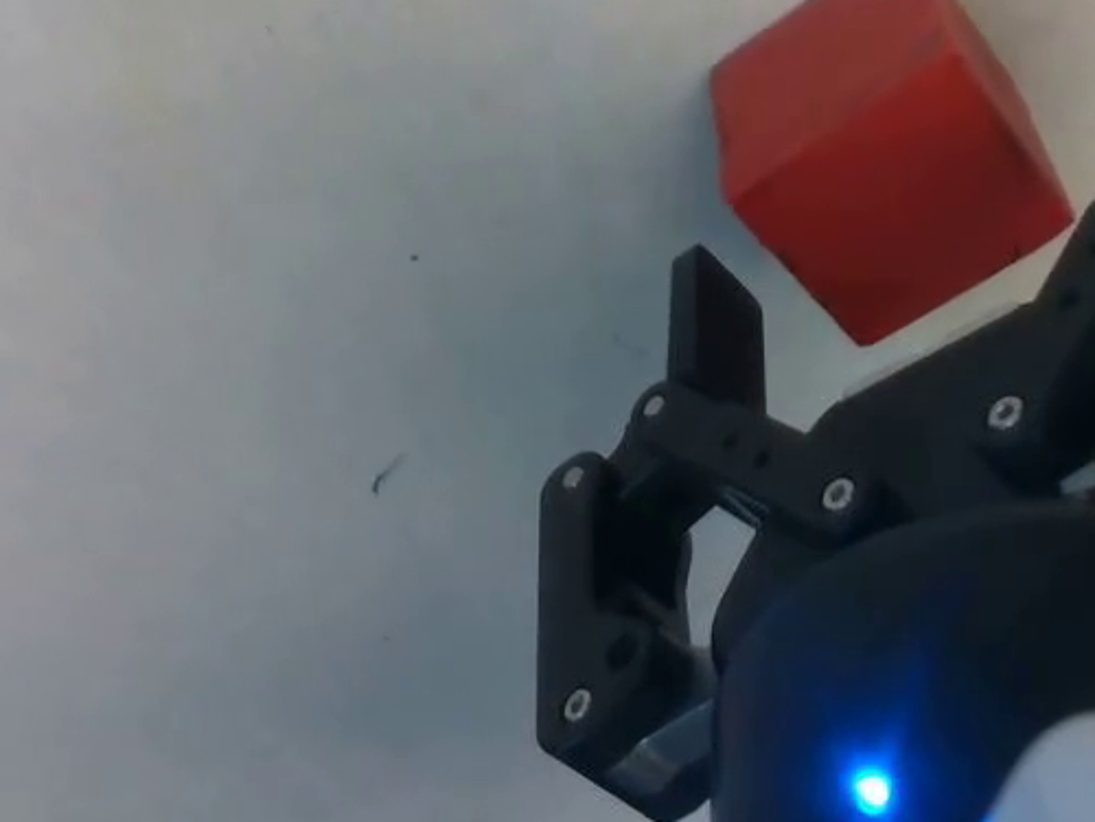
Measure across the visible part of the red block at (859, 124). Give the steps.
True size ≈ 6.6 cm
Edge pixels: (786, 15), (968, 289)
Size in the image = √((968 - 786)² + (289 - 15)²) = 329 px
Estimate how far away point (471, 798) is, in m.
0.457
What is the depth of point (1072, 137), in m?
0.296
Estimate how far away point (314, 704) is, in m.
0.418
